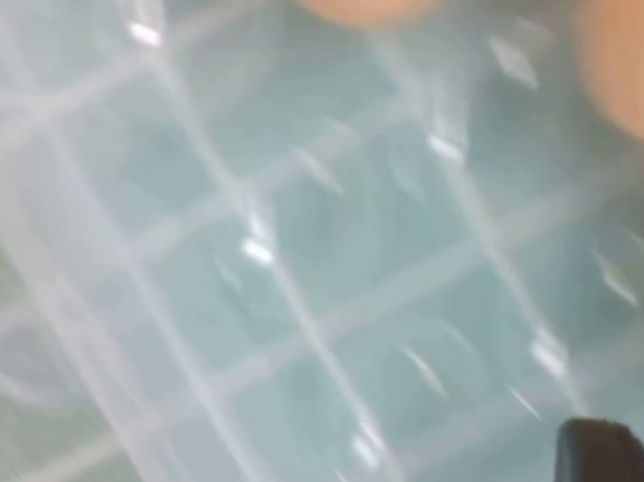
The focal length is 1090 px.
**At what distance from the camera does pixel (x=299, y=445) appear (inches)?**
10.6 inches.

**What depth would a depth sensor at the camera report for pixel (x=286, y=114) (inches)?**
10.2 inches.

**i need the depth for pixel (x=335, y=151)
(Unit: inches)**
10.2 inches.

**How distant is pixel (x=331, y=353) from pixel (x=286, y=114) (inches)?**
2.3 inches.

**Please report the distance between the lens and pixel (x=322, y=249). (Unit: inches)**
10.3 inches.

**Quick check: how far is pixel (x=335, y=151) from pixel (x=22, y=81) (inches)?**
3.0 inches.

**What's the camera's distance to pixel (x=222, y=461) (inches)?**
10.7 inches.

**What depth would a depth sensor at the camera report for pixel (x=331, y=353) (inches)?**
10.4 inches.

